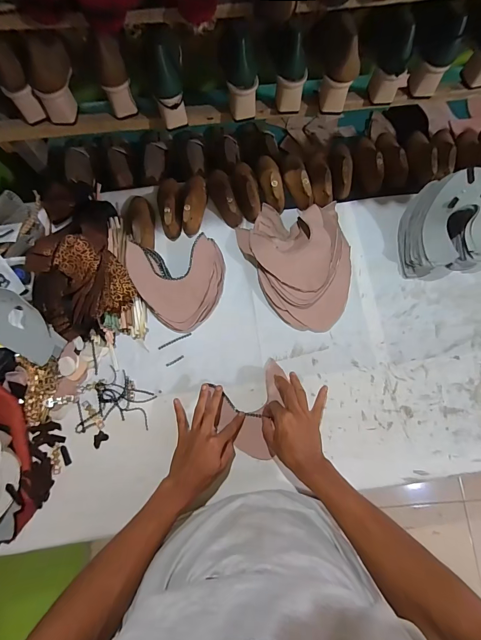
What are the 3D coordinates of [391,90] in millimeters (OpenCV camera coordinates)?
(287, -435, 616)

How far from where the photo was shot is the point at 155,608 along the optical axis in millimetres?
287

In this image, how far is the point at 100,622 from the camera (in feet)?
1.116

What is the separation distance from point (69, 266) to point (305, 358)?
488 mm

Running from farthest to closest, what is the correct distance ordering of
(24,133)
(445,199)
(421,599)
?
(24,133) → (445,199) → (421,599)

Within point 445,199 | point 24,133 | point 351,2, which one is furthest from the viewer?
point 24,133

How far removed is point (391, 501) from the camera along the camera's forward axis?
49.22 inches

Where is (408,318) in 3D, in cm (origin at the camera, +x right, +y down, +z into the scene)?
(34.2, -0.3, 66.0)

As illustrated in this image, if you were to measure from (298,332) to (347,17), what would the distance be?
0.541m

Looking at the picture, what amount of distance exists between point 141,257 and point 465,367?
666mm

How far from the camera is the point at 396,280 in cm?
67.7

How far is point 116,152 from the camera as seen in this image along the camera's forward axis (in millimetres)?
807

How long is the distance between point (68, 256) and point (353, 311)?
56.7 cm

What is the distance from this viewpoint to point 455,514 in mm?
1263

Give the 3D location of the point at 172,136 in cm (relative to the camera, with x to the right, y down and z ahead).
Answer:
(-19.2, -51.4, 91.0)

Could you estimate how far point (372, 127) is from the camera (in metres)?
0.913

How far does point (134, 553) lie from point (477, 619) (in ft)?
1.220

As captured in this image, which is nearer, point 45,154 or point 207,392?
point 207,392

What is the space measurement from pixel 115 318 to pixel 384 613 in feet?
1.885

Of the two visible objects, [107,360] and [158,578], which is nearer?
[158,578]

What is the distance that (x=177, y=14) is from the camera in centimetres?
46.0

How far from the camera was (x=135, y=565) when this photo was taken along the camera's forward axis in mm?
391

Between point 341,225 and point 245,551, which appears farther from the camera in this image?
point 341,225
